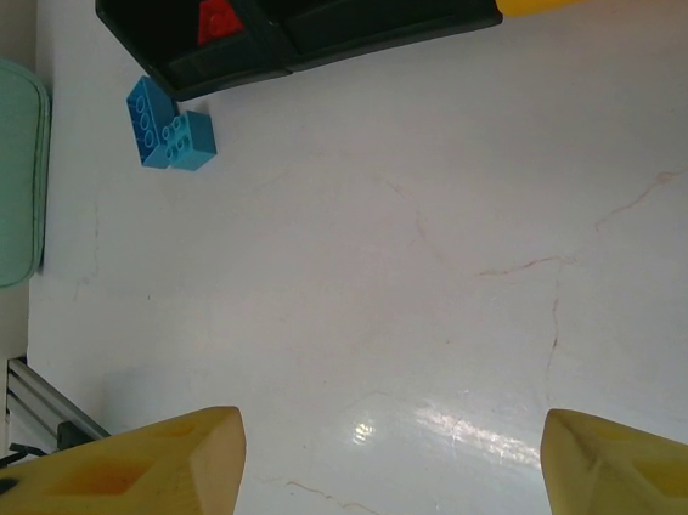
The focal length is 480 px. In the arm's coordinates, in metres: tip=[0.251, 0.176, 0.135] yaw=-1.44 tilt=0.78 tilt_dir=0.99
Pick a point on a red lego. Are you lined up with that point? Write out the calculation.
Red lego: at (220, 21)
Going straight down, the gripper lands at: (576, 346)
Error right in the image ~ -0.209 m
Error up in the image ~ 0.188 m
Image right, in the arm's axes = (cos(yaw), sin(yaw)) = (cos(-1.44), sin(-1.44)) = (0.130, -0.991)
Image up, in the arm's axes = (-sin(yaw), cos(yaw)) = (0.991, 0.130)
Move = error right * image right + error up * image up = -0.209 * (0.130, -0.991) + 0.188 * (0.991, 0.130) = (0.159, 0.232) m
New position = tip + move = (0.251, 0.176) + (0.159, 0.232) = (0.410, 0.408) m
Distance to move = sqrt(0.159**2 + 0.232**2) = 0.281 m
Lined up (within 0.02 m)? 0.281 >= 0.02, so no
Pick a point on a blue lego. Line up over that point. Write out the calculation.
Blue lego: at (190, 142)
Going straight down, the gripper lands at: (576, 346)
Error right in the image ~ -0.256 m
Error up in the image ~ 0.118 m
Image right, in the arm's axes = (cos(yaw), sin(yaw)) = (cos(-1.44), sin(-1.44)) = (0.130, -0.991)
Image up, in the arm's axes = (-sin(yaw), cos(yaw)) = (0.991, 0.130)
Move = error right * image right + error up * image up = -0.256 * (0.130, -0.991) + 0.118 * (0.991, 0.130) = (0.084, 0.269) m
New position = tip + move = (0.251, 0.176) + (0.084, 0.269) = (0.335, 0.445) m
Distance to move = sqrt(0.084**2 + 0.269**2) = 0.282 m
Already lined up (within 0.02 m)? 0.282 >= 0.02, so no
